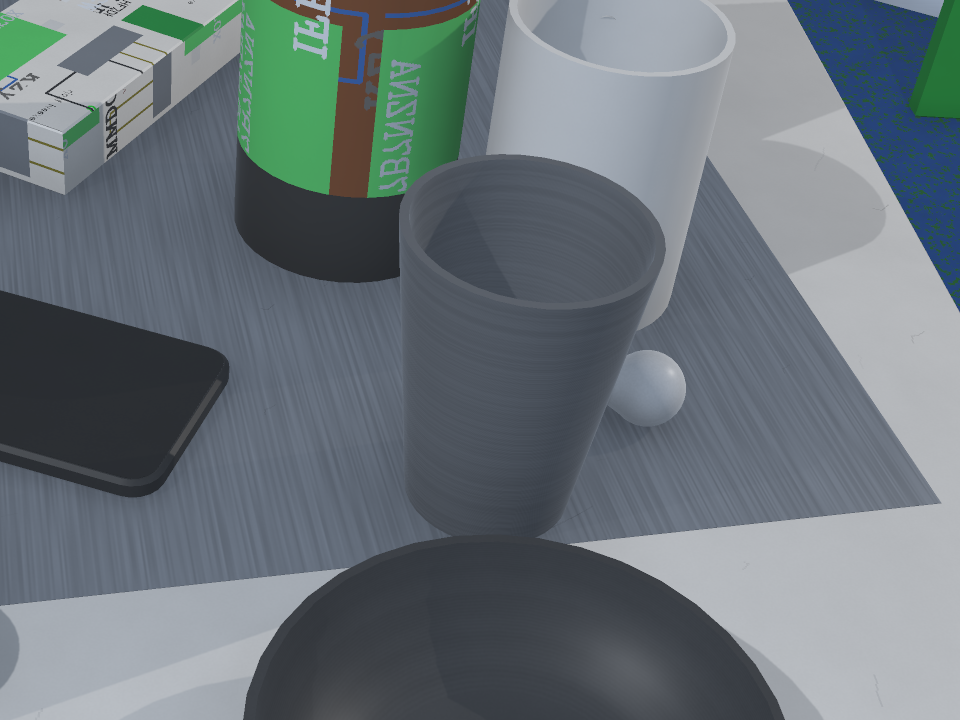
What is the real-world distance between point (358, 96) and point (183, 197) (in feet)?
0.385

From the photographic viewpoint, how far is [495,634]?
47.6 cm

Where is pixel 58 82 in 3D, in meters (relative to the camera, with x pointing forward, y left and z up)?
(0.652, 0.173, 0.114)

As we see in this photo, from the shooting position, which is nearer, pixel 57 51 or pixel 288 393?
pixel 288 393

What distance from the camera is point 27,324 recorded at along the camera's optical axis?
565 millimetres

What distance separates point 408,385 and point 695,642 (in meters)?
0.118

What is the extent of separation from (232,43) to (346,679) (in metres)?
0.380

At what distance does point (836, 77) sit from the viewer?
2854 millimetres

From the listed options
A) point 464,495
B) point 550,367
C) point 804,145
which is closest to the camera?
point 550,367

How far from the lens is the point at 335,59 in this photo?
56.1 cm

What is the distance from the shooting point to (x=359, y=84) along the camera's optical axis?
0.567 metres

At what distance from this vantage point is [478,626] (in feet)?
1.559

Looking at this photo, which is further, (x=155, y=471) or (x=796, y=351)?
(x=796, y=351)

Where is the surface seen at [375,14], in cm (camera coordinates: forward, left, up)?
(55.0, 3.6, 11.9)

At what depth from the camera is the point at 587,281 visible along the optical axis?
0.518 m

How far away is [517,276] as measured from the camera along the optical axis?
0.528 m

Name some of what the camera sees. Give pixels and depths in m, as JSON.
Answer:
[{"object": "bulb", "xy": [648, 388], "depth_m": 0.560}]

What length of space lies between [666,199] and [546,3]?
9.0 cm
